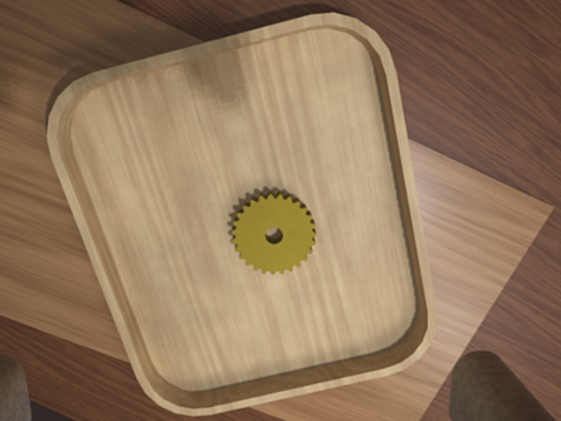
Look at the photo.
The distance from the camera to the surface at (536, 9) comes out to 27.9 centimetres.
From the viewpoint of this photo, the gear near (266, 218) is 29.4 centimetres away.
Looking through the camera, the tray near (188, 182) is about 29.9 centimetres away.
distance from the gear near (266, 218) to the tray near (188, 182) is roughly 5.9 centimetres
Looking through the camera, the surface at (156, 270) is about 31.5 centimetres away.
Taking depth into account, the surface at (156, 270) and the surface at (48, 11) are 18.1 centimetres apart.
